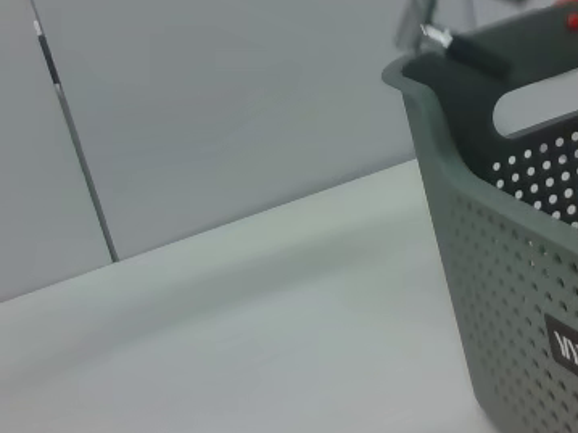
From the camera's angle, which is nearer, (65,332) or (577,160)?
(577,160)

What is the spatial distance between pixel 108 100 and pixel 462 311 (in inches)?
17.75

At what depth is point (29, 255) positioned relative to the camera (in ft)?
2.899

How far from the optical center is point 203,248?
87.7cm

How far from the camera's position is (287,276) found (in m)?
0.780

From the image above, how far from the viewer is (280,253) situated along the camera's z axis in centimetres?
82.3

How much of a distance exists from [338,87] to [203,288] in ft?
0.793

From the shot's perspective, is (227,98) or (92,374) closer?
(92,374)

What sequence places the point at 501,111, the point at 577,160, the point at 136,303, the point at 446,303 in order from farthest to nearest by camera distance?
1. the point at 501,111
2. the point at 136,303
3. the point at 446,303
4. the point at 577,160

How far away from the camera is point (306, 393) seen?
620 millimetres

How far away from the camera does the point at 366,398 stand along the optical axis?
1.969ft

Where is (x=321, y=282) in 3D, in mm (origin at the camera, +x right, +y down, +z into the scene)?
(25, 51, 756)

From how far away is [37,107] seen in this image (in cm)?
84.0

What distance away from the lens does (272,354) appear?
26.53 inches

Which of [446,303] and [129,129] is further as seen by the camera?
[129,129]

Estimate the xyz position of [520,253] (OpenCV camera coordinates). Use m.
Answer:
(0.095, 0.015, 0.409)

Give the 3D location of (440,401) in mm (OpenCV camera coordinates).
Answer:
(87, 107, 579)

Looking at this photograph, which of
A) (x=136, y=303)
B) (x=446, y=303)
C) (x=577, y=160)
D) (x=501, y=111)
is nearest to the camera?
(x=577, y=160)

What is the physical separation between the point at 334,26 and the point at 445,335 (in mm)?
356

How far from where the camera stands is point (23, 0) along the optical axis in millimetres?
806

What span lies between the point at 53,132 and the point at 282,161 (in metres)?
0.215

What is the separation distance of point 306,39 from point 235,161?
0.131 m

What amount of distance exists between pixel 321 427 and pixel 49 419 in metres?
0.203
